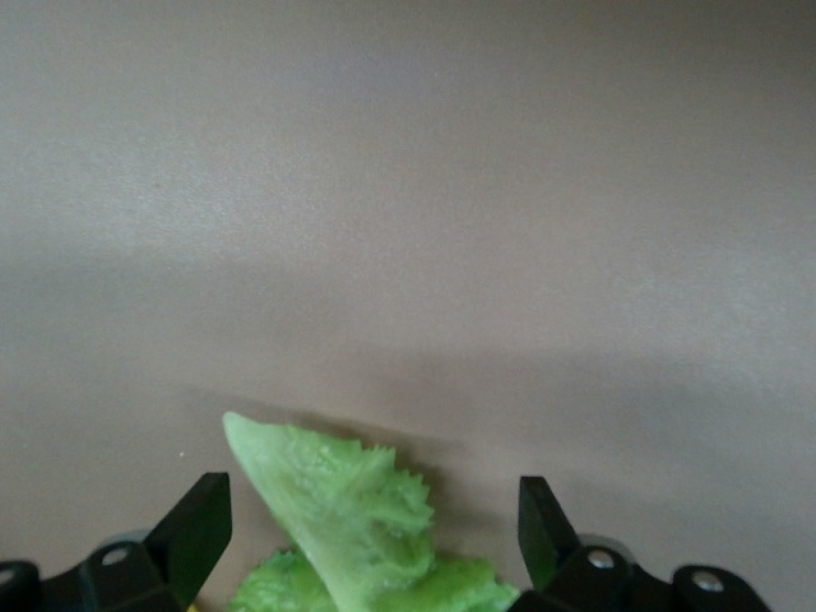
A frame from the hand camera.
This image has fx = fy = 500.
- How far apart are the jaw tips and the lettuce at column 355, row 515 (cm)? Answer in a sentence.
- The fingertips are 1.3 centimeters from the lettuce at column 355, row 515.
